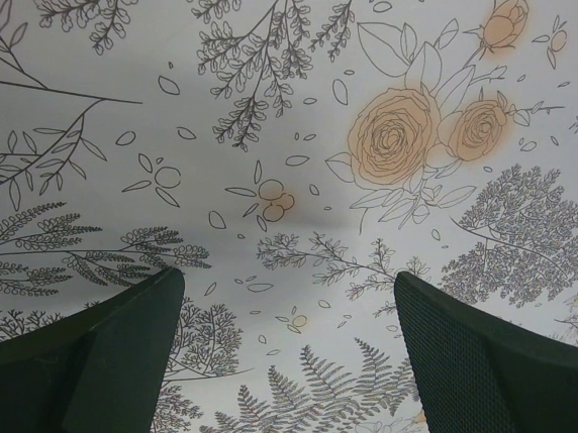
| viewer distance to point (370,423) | 25.7 centimeters. |
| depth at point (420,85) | 14.6 centimeters. |
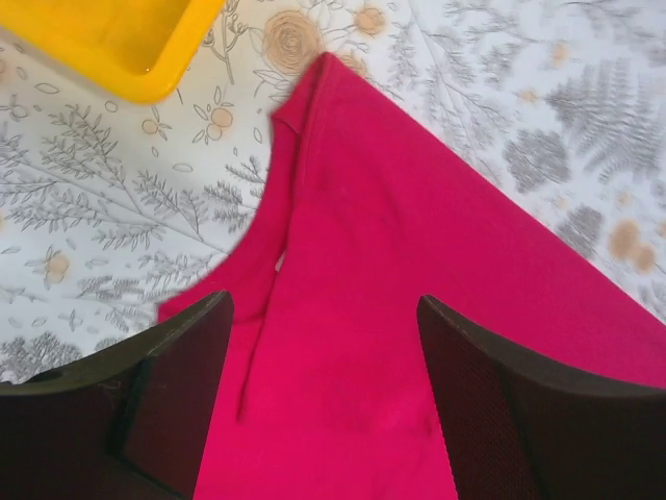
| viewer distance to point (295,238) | 27.5 centimeters. |
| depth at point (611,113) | 35.2 centimeters. |
